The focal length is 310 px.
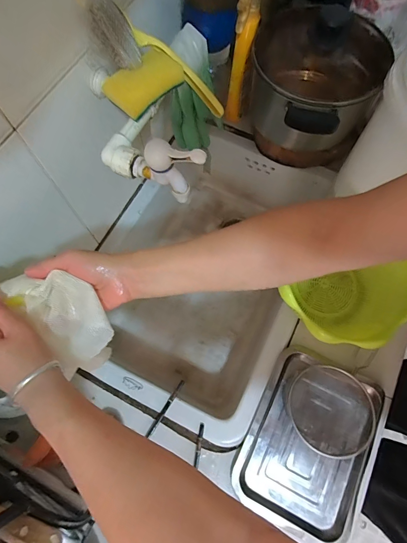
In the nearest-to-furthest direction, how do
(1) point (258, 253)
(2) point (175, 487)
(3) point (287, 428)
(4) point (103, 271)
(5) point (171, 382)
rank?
(2) point (175, 487)
(1) point (258, 253)
(4) point (103, 271)
(3) point (287, 428)
(5) point (171, 382)

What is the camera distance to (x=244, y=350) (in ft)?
2.383

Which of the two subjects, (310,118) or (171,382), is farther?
(171,382)

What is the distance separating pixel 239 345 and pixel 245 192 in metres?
0.398

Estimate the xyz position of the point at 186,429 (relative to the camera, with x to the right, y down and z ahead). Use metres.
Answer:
(-0.027, 0.257, 0.512)

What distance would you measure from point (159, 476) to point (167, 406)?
0.306 meters

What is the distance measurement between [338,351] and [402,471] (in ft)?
0.609

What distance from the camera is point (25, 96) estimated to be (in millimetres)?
420

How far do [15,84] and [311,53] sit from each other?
471mm

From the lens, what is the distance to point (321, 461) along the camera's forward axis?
500 mm

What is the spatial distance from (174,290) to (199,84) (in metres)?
0.305

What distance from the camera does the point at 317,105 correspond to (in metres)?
0.486

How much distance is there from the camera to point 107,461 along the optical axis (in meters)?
0.232

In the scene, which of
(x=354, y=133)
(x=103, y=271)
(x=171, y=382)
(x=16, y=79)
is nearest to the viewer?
(x=103, y=271)

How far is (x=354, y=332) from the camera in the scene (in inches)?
20.65

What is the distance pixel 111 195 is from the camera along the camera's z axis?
592 mm

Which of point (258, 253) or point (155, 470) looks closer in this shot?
point (155, 470)

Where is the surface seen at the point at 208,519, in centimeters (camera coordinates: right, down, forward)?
(0.3, 16.0, 20.3)

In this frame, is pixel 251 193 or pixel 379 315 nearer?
pixel 379 315

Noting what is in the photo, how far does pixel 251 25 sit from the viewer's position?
1.842ft

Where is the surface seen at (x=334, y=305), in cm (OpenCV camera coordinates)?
(24.0, 6.2, 57.8)

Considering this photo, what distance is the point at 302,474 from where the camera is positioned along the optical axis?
1.610ft

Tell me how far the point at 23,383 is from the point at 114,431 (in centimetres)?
9.6
